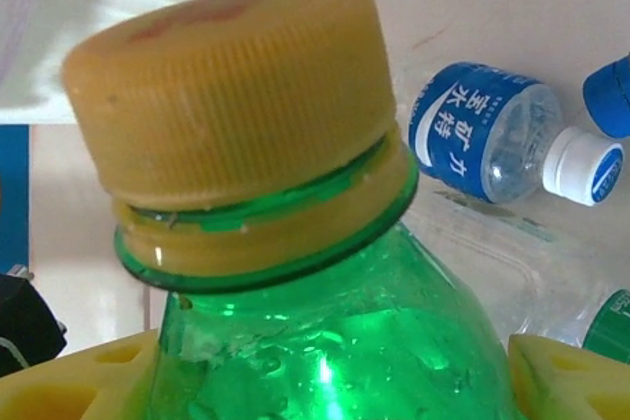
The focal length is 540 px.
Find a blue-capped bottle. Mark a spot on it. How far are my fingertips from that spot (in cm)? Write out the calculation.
Where the fingertips would meet: pixel (347, 358), depth: about 9.4 cm
Blue-capped bottle: pixel (490, 134), depth: about 23.5 cm
Forward = object depth - fingertip depth = 23.5 - 9.4 = 14.1 cm
Right of the fingertips: about 6.4 cm
Down from the fingertips: about -4.7 cm
Straight-line distance = sqrt(forward^2 + right^2 + down^2) = sqrt(14.1^2 + 6.4^2 + (-4.7)^2) = 16.2 cm
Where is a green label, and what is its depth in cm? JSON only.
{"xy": [625, 320], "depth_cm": 21.0}
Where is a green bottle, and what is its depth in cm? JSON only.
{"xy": [329, 364], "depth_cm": 6.8}
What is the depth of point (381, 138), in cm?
7.2
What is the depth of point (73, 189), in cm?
69.2
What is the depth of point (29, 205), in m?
0.659
